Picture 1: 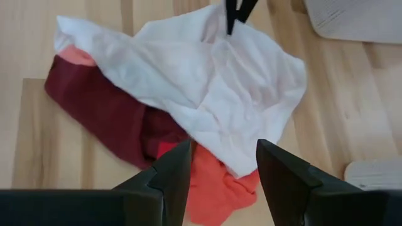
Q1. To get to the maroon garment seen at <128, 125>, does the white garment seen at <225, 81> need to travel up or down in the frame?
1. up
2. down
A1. 2

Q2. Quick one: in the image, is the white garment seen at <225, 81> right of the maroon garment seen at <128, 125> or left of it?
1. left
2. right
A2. 2

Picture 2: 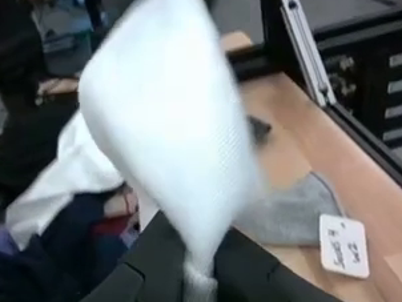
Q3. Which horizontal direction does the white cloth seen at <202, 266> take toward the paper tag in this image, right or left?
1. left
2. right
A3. 2

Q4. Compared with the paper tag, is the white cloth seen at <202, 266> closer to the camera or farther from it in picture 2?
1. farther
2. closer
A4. 2

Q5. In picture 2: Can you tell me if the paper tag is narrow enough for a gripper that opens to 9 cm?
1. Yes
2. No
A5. 1

